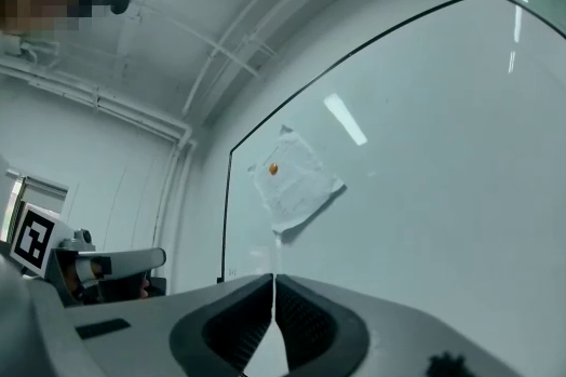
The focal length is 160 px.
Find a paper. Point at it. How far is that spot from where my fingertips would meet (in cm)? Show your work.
Where the fingertips would meet: pixel (267, 269), depth ≈ 10.7 cm
Paper: pixel (299, 186), depth ≈ 40.0 cm
Ahead = object depth - fingertip depth = 40.0 - 10.7 = 29.3 cm
Right of the fingertips ≈ 6.3 cm
Down from the fingertips ≈ -6.9 cm
Straight-line distance = √(ahead² + right² + down²) = √(29.3² + 6.3² + (-6.9)²) = 30.8 cm
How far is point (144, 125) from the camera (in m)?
1.786
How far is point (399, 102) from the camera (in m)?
0.262
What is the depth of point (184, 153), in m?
2.249
